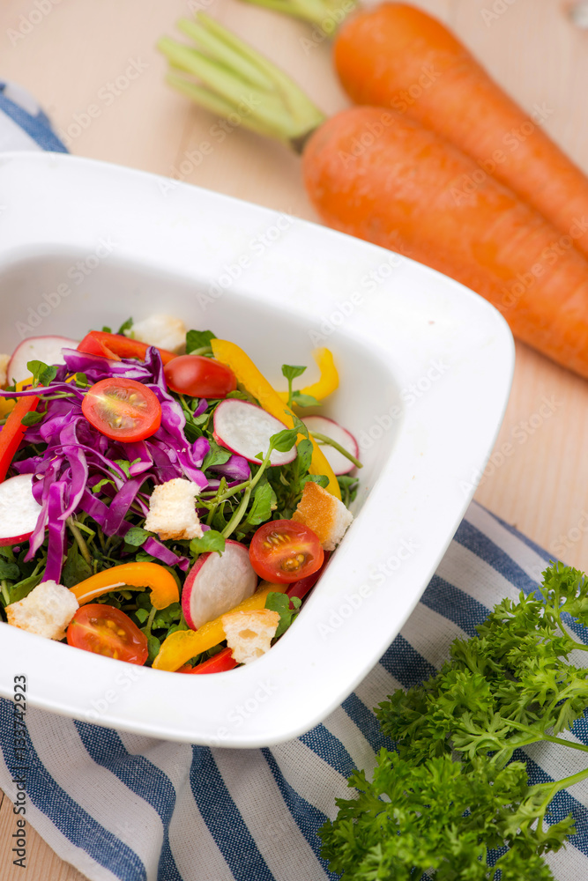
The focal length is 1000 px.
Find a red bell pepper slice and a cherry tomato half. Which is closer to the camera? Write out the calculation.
Red bell pepper slice: at (117, 346), depth ≈ 35.5 cm
Cherry tomato half: at (107, 633), depth ≈ 30.8 cm
Compare the depths: 30.8 < 35.5
Closer to the camera: cherry tomato half
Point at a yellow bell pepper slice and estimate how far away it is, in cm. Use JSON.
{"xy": [269, 401], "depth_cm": 34.6}
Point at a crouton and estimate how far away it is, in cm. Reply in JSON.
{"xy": [44, 610], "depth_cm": 29.8}
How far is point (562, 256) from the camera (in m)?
0.455
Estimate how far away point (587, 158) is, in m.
0.502
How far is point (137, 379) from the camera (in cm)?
33.7
